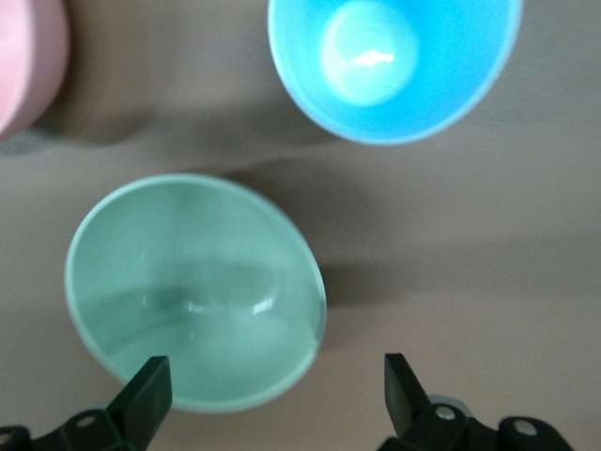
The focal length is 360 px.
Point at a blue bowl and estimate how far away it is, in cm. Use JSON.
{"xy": [382, 70], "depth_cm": 18.5}
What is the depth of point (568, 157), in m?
0.195
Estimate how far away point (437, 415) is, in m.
0.103
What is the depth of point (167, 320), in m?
0.232
